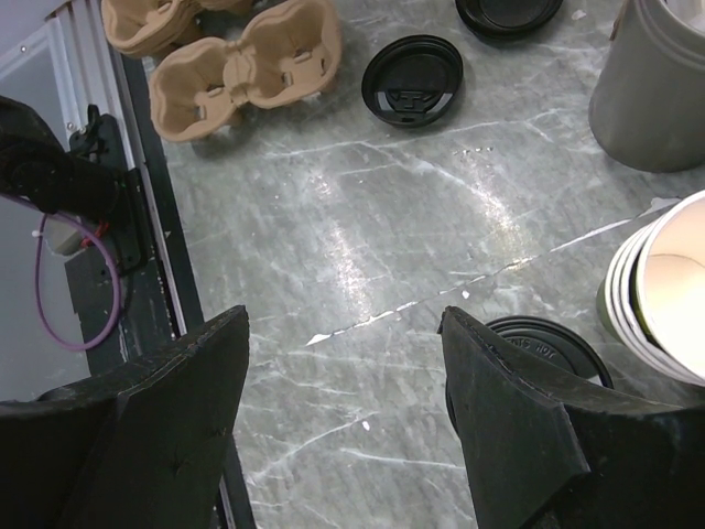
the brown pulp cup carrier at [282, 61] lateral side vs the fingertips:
left
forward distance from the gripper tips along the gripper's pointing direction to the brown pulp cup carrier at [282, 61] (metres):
0.369
